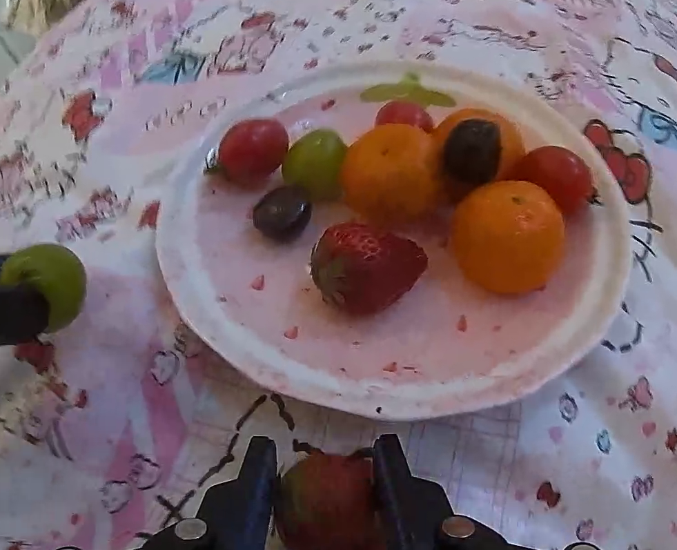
Prompt: I want to know how far the red strawberry located at (324, 506) is from the camera. Roughly is fine.
Response: 10 centimetres

Prompt: I want to know how far the point at (292, 349) is from the camera. Roughly is fine.
Response: 14 centimetres

Prompt: I want to know how far the plate located at (218, 323) is from the camera. Roughly is fine.
Response: 14 centimetres

Prompt: I want to know how far the point at (94, 57) is from the camera. Roughly is fine.
Response: 27 centimetres

Prompt: I want to know how far the green grape located at (313, 161) is from the camera. Roughly is fine.
Response: 18 centimetres

Prompt: I want to know how far the point at (259, 83) is from the camera. Roughly is fine.
Response: 23 centimetres

Prompt: Which sits closer to the camera, the point at (317, 410) or the point at (10, 197), in this frame?
Response: the point at (317, 410)

